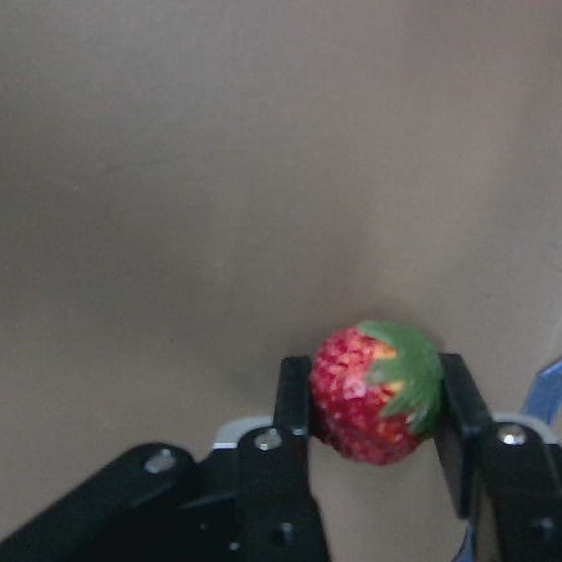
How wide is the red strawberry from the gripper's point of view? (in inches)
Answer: 1.1 inches
